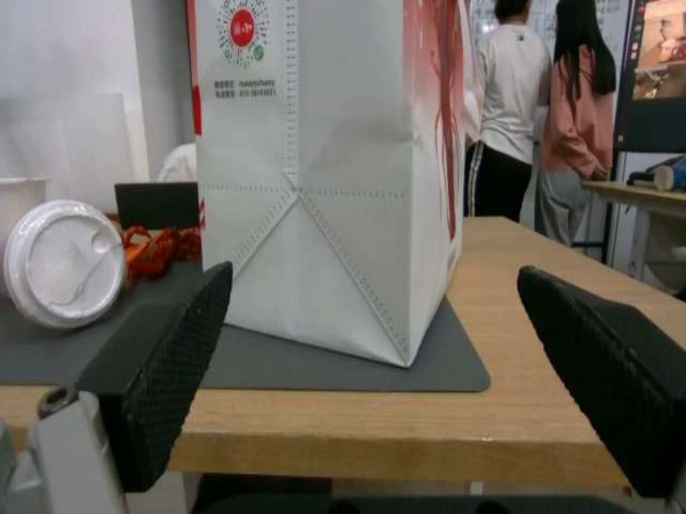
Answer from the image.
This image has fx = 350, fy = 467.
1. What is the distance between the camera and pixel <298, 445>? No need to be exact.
That's 20 cm.
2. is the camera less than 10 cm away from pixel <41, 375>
No
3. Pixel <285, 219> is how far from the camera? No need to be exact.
27 cm, roughly.
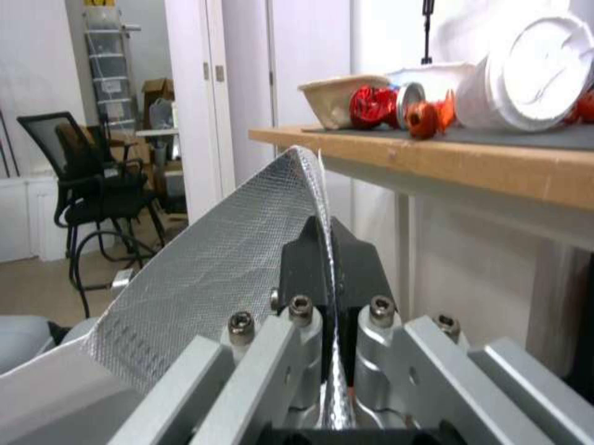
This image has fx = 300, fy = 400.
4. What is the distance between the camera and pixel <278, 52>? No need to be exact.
That's 127 cm.
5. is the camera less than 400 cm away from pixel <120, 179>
Yes
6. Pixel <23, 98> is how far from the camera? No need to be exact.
244 cm, roughly.
